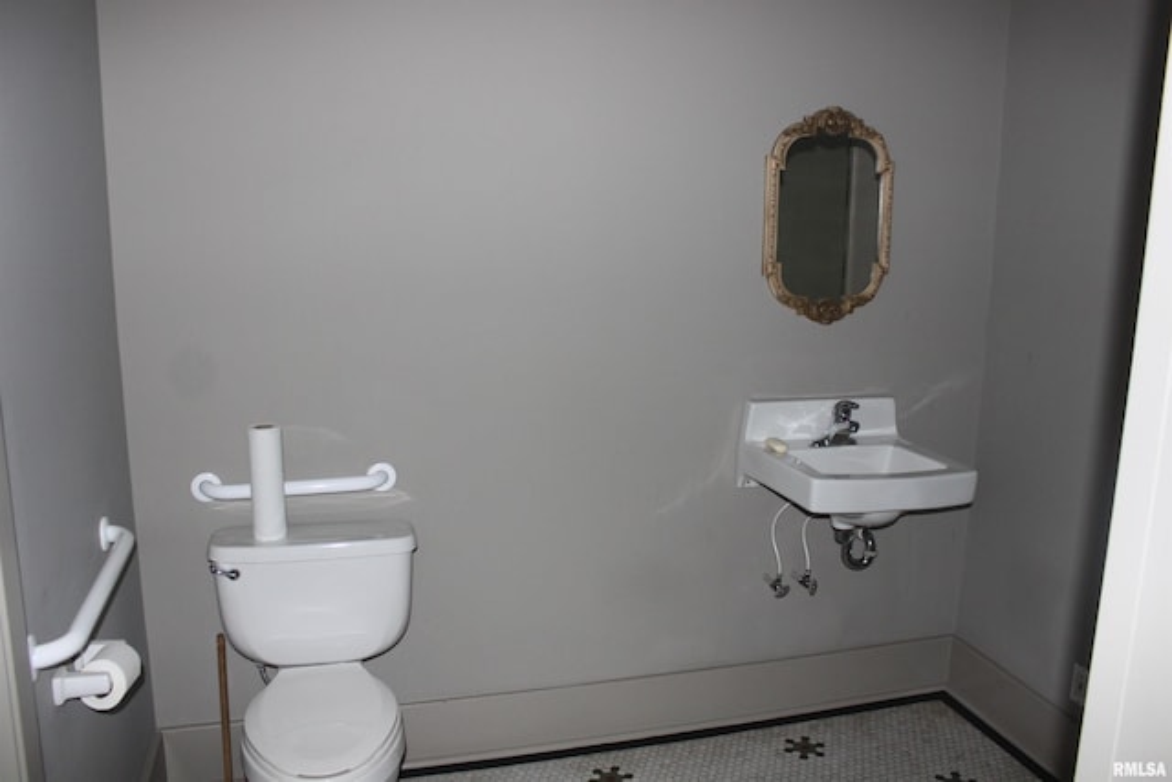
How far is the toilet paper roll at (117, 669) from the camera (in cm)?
135.9
